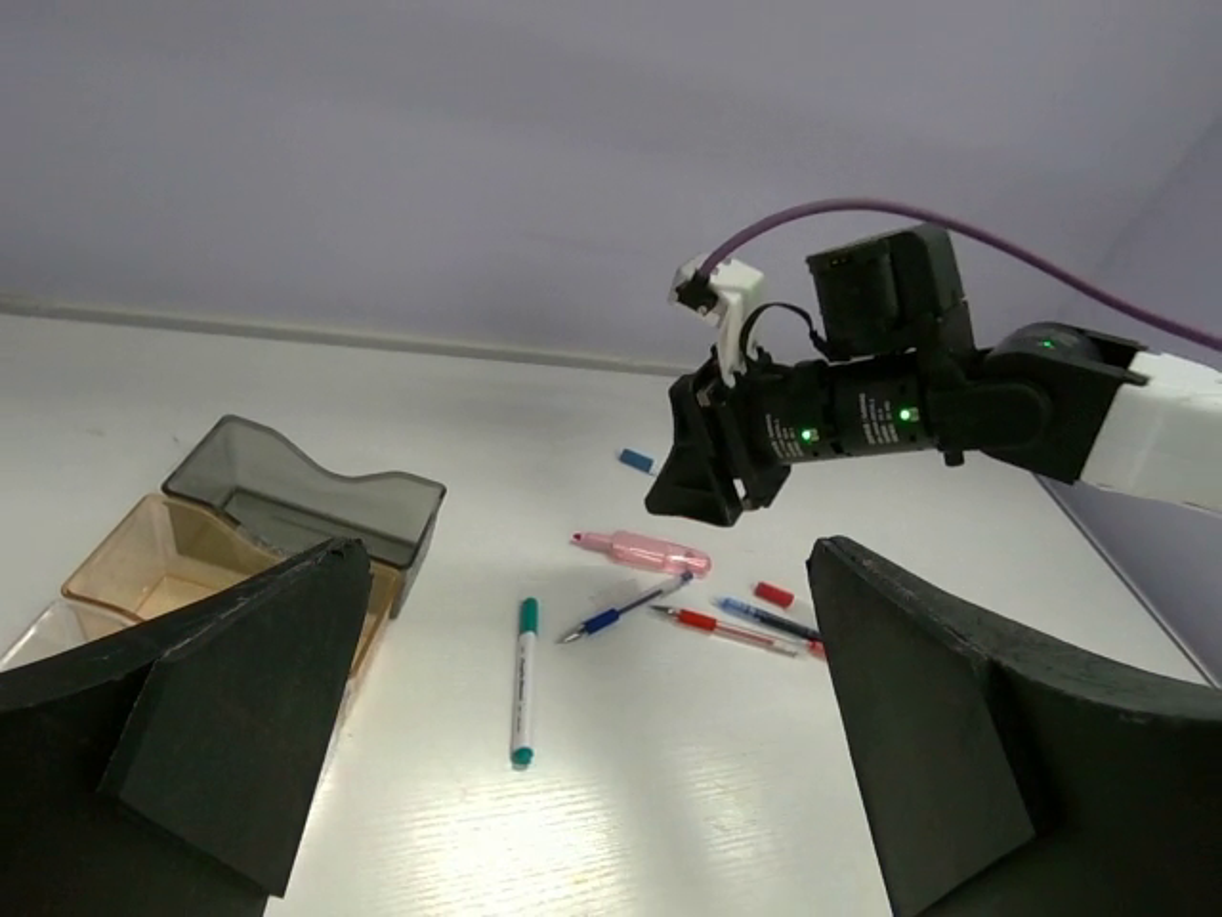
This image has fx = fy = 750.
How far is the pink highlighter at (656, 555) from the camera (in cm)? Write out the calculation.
Physical span ≈ 11.8 cm
Opposite edges: (573, 534), (710, 569)
Span in pixels = √((710 - 573)² + (569 - 534)²) = 141 px
Depth = focal length · physical span / span in pixels = 750 · 11.8 / 141 = 62.8 cm
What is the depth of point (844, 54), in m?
0.652
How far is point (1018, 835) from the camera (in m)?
0.075
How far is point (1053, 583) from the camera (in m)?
0.758
